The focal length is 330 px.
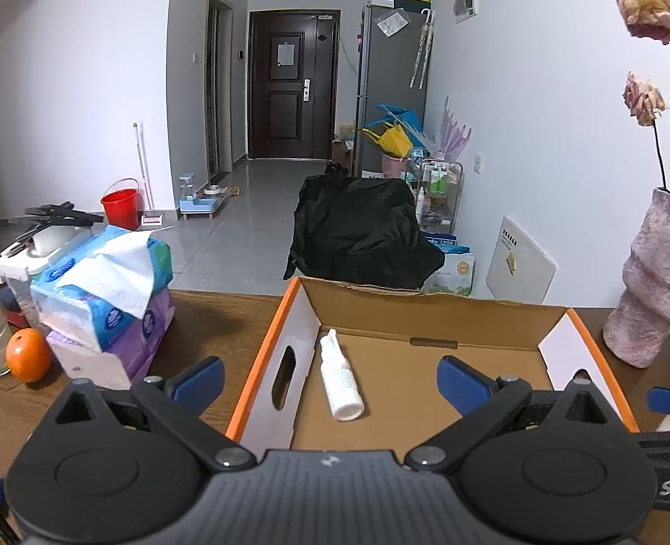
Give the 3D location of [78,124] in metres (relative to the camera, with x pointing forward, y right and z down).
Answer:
(2.005, -2.165, -1.268)

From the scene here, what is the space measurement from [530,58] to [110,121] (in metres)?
2.823

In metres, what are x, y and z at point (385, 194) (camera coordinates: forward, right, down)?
(1.383, 0.214, -0.330)

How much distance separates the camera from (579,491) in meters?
0.038

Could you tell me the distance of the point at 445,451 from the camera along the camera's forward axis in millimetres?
61

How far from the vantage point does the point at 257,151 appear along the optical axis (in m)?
4.410

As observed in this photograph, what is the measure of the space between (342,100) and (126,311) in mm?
4493

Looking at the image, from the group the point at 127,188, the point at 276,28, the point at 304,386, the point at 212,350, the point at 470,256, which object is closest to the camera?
the point at 304,386

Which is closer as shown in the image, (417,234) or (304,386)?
(304,386)

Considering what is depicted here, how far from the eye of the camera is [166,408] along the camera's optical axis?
7.5 centimetres

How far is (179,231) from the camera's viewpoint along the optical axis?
2.377 m

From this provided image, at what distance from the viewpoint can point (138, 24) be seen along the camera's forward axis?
1.668 meters

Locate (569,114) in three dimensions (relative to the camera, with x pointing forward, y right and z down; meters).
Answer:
(0.808, 0.770, -0.522)

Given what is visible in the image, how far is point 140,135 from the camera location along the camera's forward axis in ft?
7.003

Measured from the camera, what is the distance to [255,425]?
21.8cm

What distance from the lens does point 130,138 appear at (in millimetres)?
2146

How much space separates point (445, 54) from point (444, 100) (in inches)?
14.74

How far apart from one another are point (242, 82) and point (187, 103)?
1.707 meters

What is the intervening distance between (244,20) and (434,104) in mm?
2963

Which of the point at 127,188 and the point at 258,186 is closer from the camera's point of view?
the point at 127,188

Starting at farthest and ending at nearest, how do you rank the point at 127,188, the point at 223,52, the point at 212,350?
the point at 223,52, the point at 127,188, the point at 212,350

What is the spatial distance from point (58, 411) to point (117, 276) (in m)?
0.249

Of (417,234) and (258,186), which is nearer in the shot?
(417,234)
